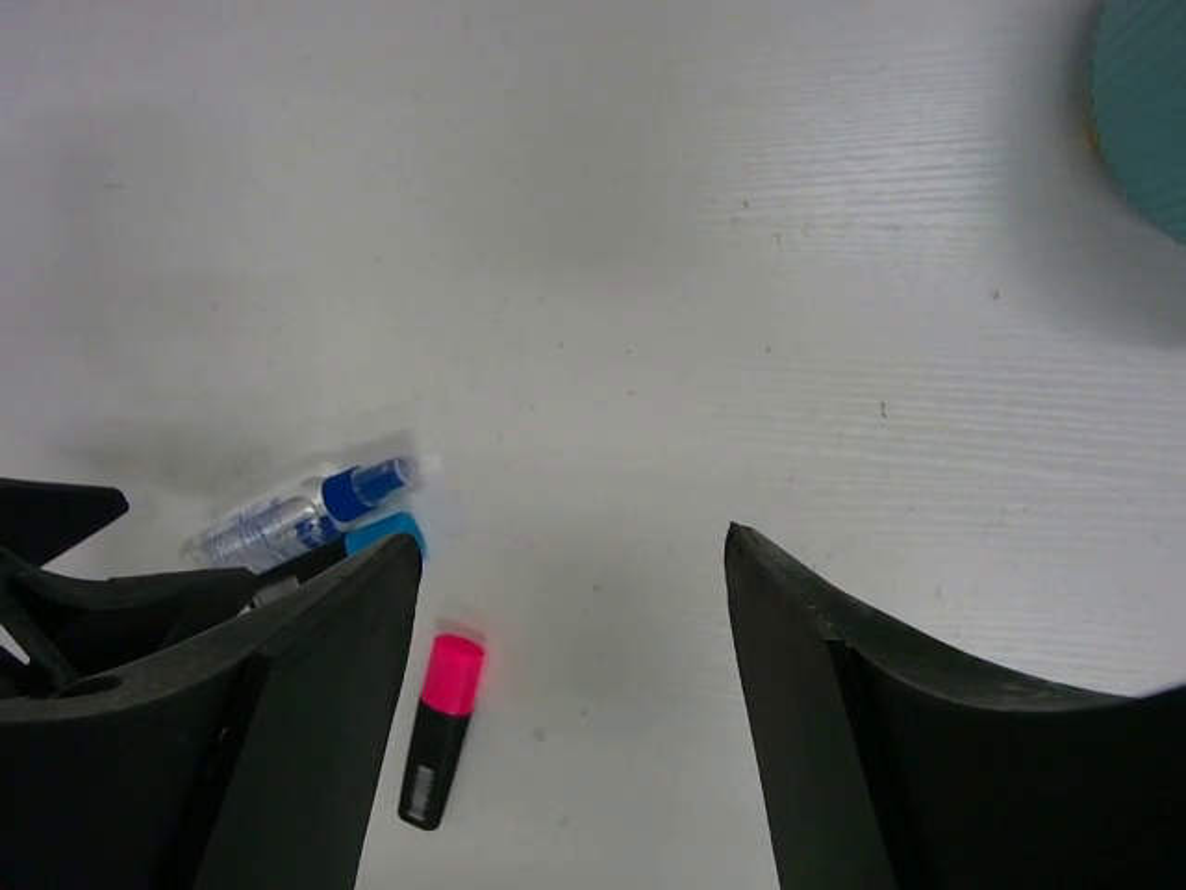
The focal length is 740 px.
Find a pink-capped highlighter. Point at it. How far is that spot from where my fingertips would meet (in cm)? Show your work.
Where the fingertips would meet: at (570, 545), depth ~ 14.9 cm
Pink-capped highlighter: at (454, 659), depth ~ 34.5 cm
Ahead = object depth - fingertip depth = 34.5 - 14.9 = 19.6 cm
Right of the fingertips ~ -6.2 cm
Down from the fingertips ~ 7.9 cm
Straight-line distance = sqrt(ahead**2 + right**2 + down**2) = sqrt(19.6**2 + (-6.2)**2 + 7.9**2) = 22.0 cm
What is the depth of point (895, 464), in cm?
29.6
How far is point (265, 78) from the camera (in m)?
0.34
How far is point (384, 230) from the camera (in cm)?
33.5
